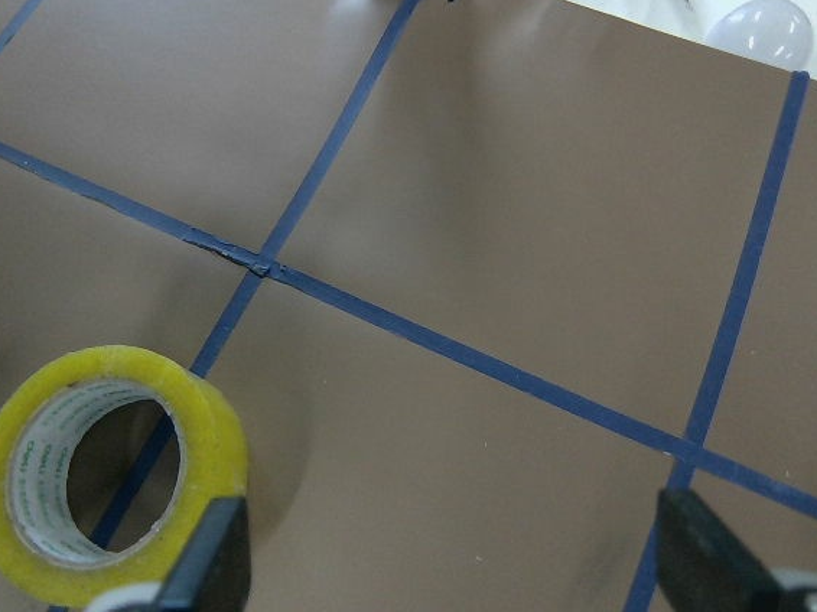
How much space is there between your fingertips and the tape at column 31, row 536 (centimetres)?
22.7
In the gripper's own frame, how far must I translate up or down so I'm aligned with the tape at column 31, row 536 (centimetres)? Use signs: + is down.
7.4
